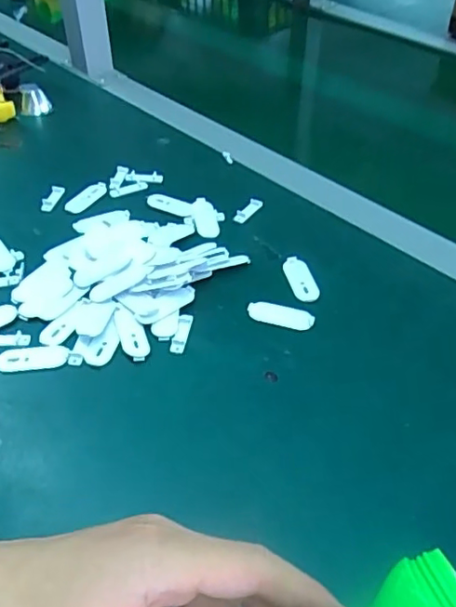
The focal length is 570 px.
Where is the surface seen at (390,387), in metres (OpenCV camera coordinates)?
(0.112, 0.057, 0.392)

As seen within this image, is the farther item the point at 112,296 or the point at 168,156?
the point at 168,156

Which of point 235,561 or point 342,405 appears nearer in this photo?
point 235,561

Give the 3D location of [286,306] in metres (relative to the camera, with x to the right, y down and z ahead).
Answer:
(0.046, 0.002, 0.451)

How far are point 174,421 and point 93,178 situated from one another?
0.300m

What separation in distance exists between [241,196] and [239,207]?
0.015 meters

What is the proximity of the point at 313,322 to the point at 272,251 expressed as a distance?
9.1 cm

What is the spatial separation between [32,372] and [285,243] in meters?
0.236

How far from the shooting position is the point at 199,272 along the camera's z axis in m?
0.460

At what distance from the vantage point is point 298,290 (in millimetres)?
461

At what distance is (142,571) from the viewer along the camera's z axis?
0.194 meters

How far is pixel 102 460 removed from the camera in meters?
0.366

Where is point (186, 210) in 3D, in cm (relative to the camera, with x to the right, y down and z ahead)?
(-3.9, -8.8, 54.0)

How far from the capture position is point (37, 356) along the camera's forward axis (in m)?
0.412

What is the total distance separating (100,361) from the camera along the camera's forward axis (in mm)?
411

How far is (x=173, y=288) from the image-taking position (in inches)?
17.49

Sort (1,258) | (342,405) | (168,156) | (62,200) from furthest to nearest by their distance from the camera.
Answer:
(168,156)
(62,200)
(1,258)
(342,405)

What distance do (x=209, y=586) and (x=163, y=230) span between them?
356 millimetres

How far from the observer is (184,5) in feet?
4.800

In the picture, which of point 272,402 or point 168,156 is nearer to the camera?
point 272,402

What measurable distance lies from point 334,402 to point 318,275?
125mm

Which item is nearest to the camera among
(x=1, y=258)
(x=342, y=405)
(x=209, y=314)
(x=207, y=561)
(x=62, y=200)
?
(x=207, y=561)

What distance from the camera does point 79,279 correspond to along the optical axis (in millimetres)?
463
